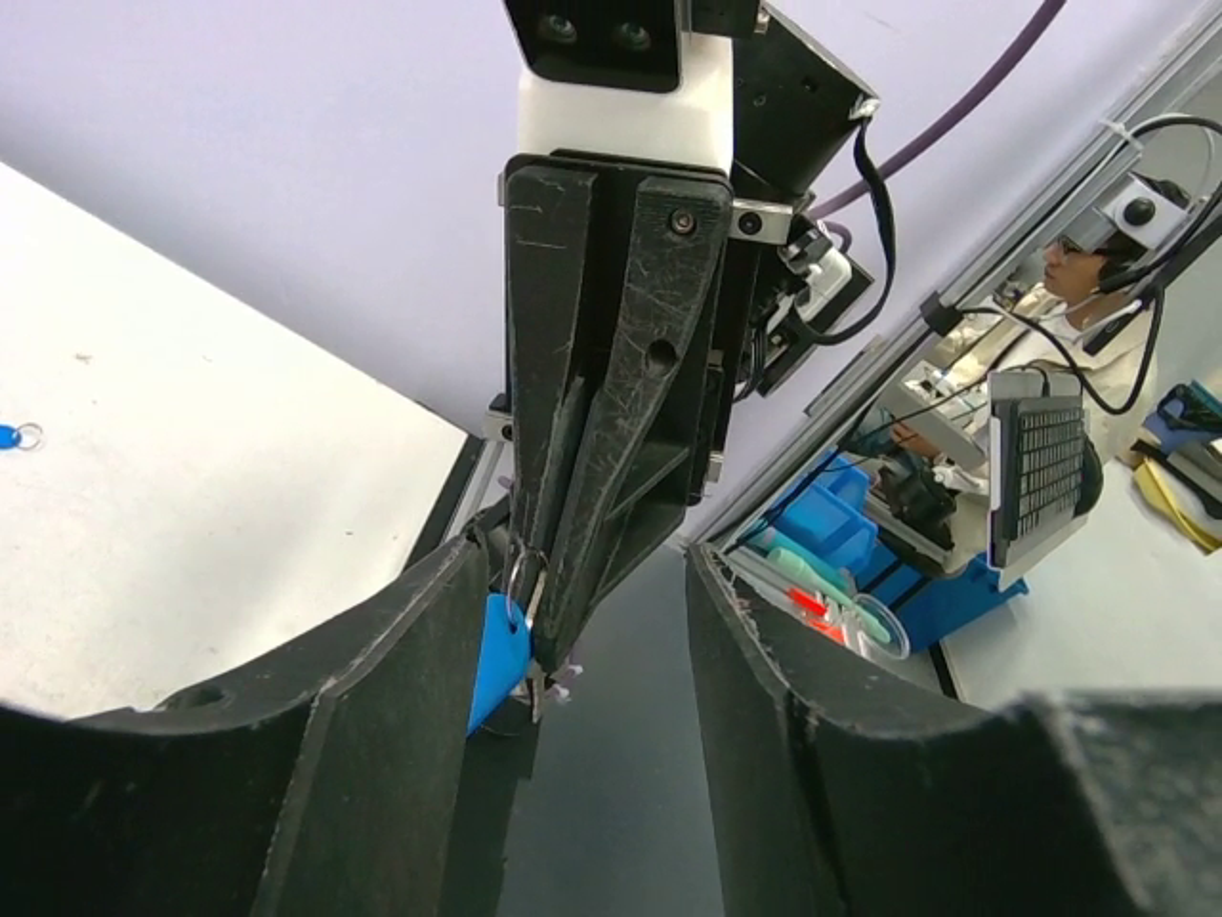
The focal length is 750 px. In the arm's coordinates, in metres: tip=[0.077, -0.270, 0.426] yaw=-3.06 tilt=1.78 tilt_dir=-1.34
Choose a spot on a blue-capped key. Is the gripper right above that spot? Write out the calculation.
Blue-capped key: at (506, 639)
Spot straight below the gripper: (506, 638)
Error right in the picture: about 0.001 m
Error up in the picture: about 0.001 m
Picture right, in the arm's axes = (cos(yaw), sin(yaw)) = (cos(-3.06), sin(-3.06)) = (-0.997, -0.082)
Picture up, in the arm's axes = (-sin(yaw), cos(yaw)) = (0.082, -0.997)
Move = error right * picture right + error up * picture up = 0.001 * (-0.997, -0.082) + 0.001 * (0.082, -0.997) = (-0.001, -0.001) m
Target = tip + move = (0.077, -0.270) + (-0.001, -0.001) = (0.076, -0.271) m
Distance to move = sqrt((-0.001)^2 + (-0.001)^2) = 0.001 m
Lined up (within 0.02 m)? 0.001 < 0.02, so yes
